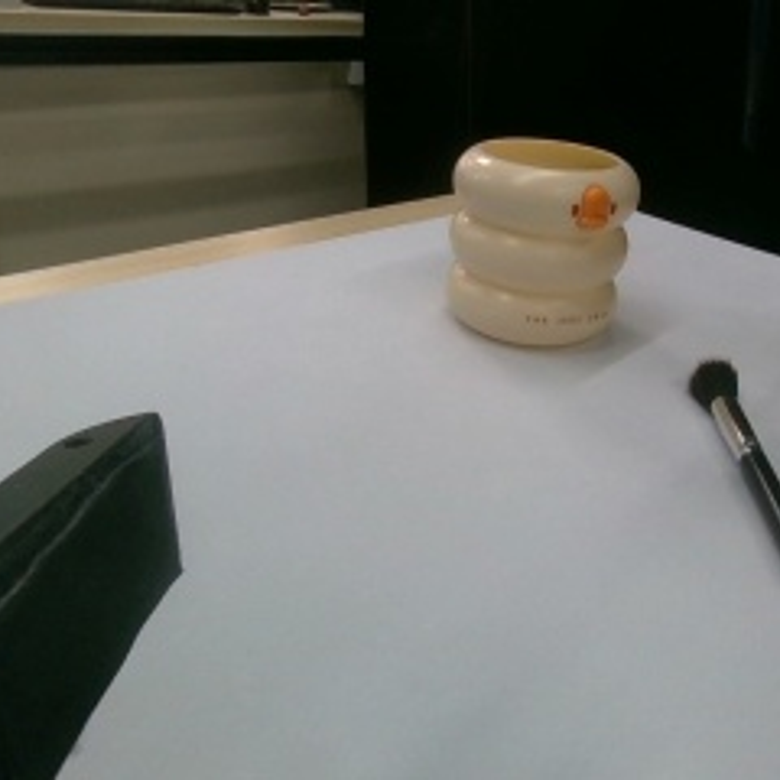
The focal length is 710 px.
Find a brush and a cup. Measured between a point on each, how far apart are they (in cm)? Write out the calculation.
Brush: at (716, 378), depth ≈ 35.0 cm
Cup: at (544, 190), depth ≈ 35.0 cm
Difference across the image ≈ 12.7 cm
Depth difference = 35.0 − 35.0 = 0.0 cm
Straight-line distance = √(difference across the image² + depth difference²) = √(12.7² + 0.0²) = 12.7 cm
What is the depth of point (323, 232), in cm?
60.8
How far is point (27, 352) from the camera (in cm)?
35.3
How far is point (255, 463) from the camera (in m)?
0.288
